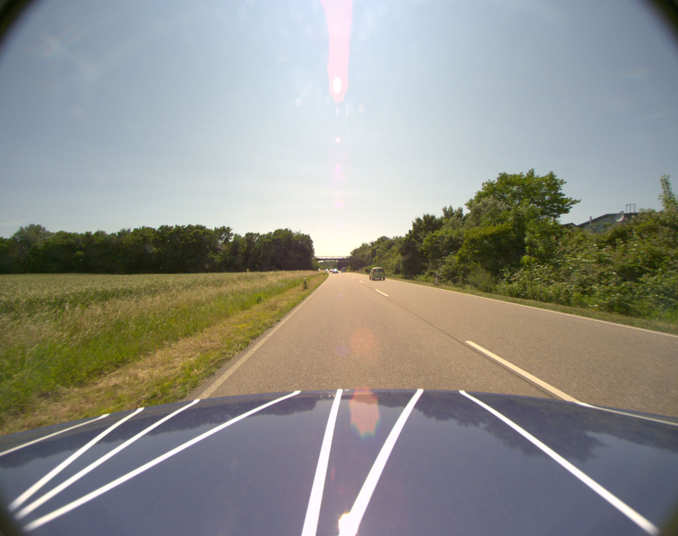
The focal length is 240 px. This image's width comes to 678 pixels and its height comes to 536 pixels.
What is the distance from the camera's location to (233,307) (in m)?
9.95

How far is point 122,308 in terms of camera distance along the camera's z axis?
22.6 ft

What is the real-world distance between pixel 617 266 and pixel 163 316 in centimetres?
1521

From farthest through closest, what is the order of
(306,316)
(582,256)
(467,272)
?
(467,272) → (582,256) → (306,316)

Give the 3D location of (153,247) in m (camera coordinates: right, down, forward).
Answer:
(-61.97, -7.53, 78.80)

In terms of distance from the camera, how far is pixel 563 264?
10.7 meters

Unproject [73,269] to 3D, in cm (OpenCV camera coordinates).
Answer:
(-8886, -40, 7942)

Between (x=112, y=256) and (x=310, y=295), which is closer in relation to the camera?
(x=310, y=295)

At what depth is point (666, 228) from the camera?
30.6 feet

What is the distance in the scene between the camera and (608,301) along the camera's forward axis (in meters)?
8.23

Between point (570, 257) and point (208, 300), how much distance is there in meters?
16.8

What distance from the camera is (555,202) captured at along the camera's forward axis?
29.1m

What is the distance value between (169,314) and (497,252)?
1745cm

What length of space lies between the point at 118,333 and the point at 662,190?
25.1 m

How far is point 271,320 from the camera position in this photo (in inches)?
304

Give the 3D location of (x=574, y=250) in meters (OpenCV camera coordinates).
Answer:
(12.45, -1.08, 12.64)

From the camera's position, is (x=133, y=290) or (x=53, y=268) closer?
(x=133, y=290)

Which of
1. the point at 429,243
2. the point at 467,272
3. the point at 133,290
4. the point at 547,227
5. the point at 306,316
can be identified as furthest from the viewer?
the point at 429,243

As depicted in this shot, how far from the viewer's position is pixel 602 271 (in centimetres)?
920

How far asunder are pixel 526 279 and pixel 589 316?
5.61 metres

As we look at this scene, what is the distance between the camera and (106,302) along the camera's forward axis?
26.2ft

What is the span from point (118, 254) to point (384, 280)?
9212cm

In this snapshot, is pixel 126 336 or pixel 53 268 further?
pixel 53 268
